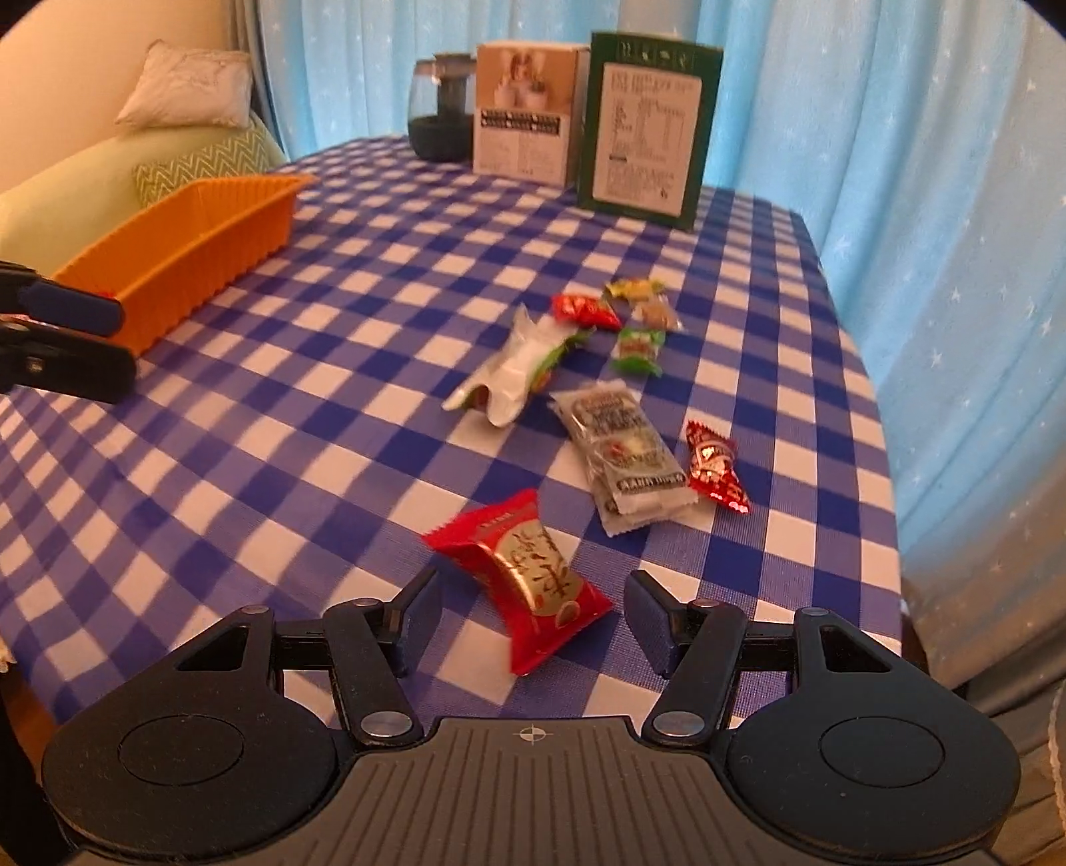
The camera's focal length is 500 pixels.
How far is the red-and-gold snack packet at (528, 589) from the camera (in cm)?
18.9
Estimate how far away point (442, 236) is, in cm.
42.5
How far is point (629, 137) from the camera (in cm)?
41.1
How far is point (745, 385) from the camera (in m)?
0.30
